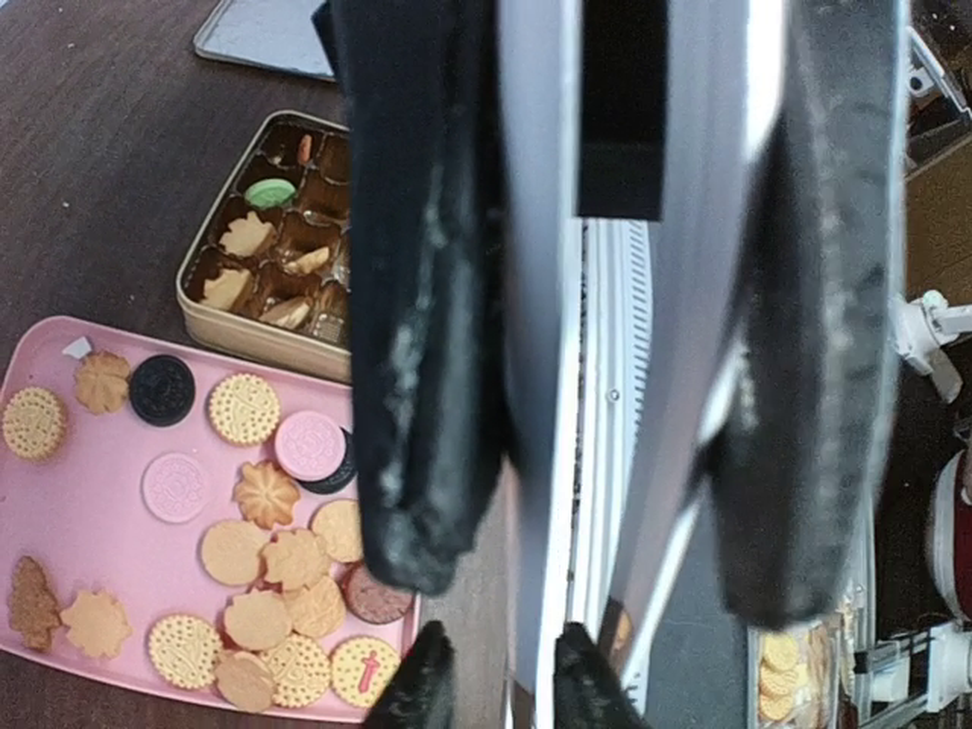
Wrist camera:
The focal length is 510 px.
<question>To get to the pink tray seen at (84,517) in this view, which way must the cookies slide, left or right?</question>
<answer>left</answer>
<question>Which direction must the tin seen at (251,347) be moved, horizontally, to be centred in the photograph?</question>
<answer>right</answer>
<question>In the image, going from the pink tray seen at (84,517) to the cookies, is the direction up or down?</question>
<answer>up</answer>
